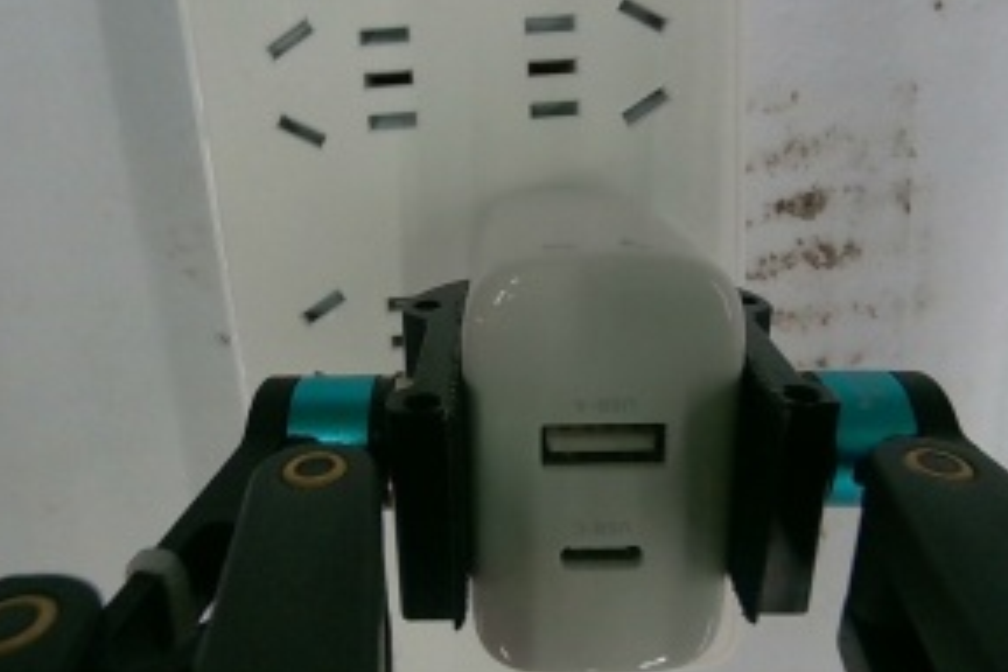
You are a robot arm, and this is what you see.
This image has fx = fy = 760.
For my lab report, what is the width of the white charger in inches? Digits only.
1.1
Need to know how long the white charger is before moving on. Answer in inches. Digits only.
2.7
